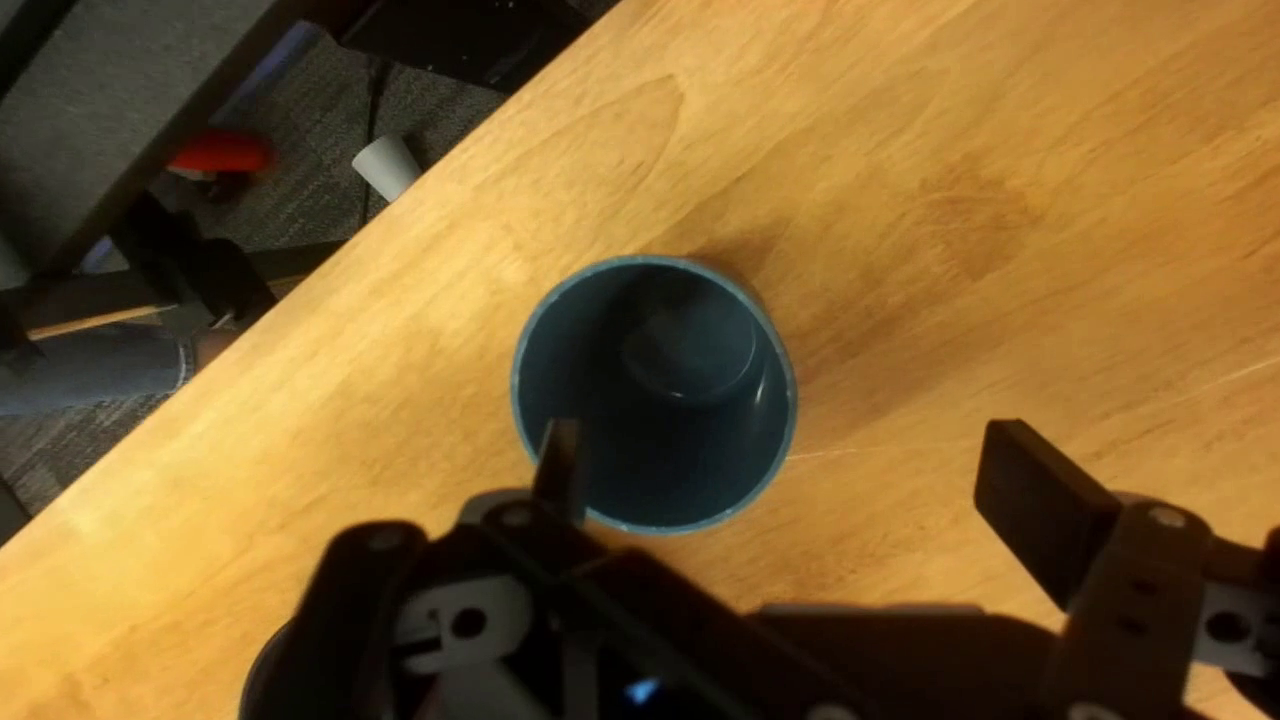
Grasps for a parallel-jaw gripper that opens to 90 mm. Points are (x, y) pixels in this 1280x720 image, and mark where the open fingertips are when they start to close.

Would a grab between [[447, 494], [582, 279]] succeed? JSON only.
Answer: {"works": false, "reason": "finger_hits_object"}

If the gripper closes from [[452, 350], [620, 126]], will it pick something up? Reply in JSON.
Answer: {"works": false, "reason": "slips"}

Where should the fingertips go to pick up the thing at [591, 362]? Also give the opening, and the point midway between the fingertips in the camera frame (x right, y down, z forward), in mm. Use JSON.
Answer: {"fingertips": [[546, 288], [795, 450]], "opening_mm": 90, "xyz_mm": [8, 2, 222]}

